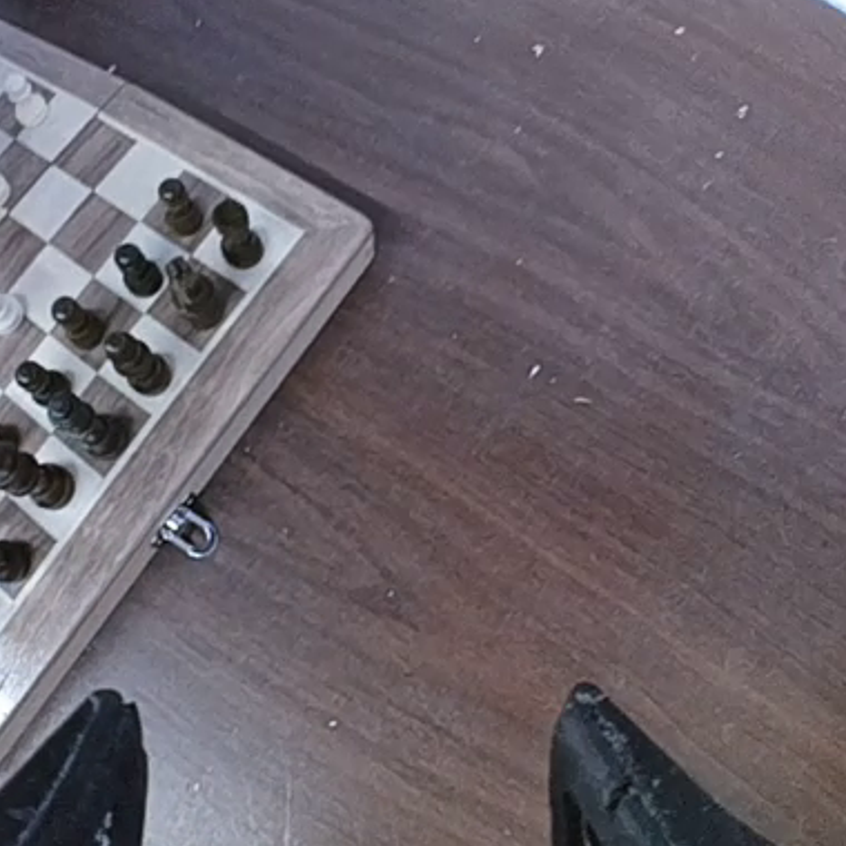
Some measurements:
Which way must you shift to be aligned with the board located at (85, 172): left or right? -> left
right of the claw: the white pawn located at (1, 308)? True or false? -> false
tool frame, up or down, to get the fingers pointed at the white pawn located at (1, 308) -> down
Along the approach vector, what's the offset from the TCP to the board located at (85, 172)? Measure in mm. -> 262 millimeters
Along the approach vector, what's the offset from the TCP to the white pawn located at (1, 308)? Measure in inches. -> 8.5 inches
